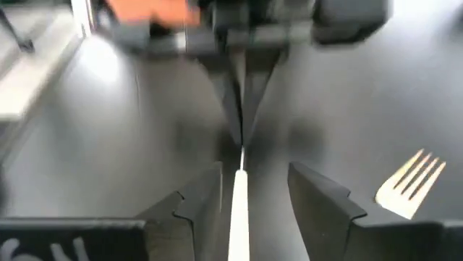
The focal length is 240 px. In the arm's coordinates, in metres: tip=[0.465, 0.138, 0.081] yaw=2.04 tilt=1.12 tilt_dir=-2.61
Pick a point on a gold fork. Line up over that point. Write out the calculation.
Gold fork: pixel (402, 192)
Spot straight below the gripper: (262, 231)
Gap right in the picture ~ 0.104 m
Gap up in the picture ~ 0.024 m
Picture right, in the arm's axes = (cos(yaw), sin(yaw)) = (cos(2.04), sin(2.04)) = (-0.452, 0.892)
Picture up, in the arm's axes = (-sin(yaw), cos(yaw)) = (-0.892, -0.452)
Move = gap right * picture right + gap up * picture up = 0.104 * (-0.452, 0.892) + 0.024 * (-0.892, -0.452) = (-0.068, 0.082) m
Target = tip + move = (0.465, 0.138) + (-0.068, 0.082) = (0.397, 0.220) m
Distance to move = sqrt((-0.068)**2 + 0.082**2) = 0.107 m
Lined up before moving (within 0.02 m)? 0.107 >= 0.02, so no
